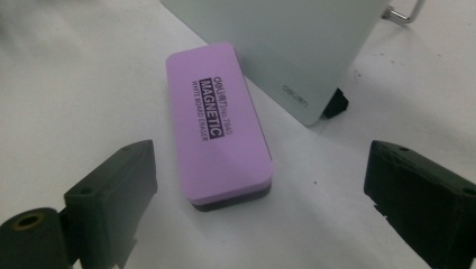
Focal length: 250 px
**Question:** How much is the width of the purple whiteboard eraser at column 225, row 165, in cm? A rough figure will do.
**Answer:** 5 centimetres

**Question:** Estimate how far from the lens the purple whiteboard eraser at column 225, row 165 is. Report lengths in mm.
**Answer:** 129 millimetres

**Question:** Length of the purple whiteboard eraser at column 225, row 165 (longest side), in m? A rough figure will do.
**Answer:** 0.11 metres

